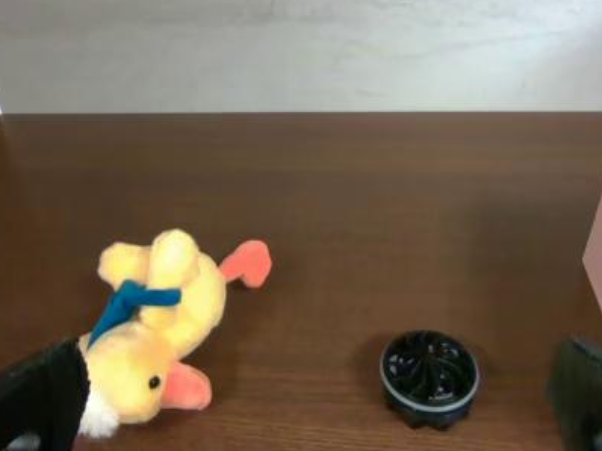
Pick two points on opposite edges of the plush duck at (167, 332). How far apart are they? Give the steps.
True span ~ 9.6 cm
Edges: (147, 419), (191, 238)
Apparent span = sqrt((191 - 147)**2 + (419 - 238)**2) = 186 px
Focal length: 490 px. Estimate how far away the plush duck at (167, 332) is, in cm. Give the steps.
Distance from the camera = focal length * true span / apparent span = 490 * 9.6 / 186 = 25.3 cm
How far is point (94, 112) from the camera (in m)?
0.67
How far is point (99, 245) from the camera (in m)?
0.42
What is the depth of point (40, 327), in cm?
33.8
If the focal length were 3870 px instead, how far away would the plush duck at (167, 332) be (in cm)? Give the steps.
Distance from the camera = focal length * true span / apparent span = 3870 * 9.6 / 186 = 199.7 cm
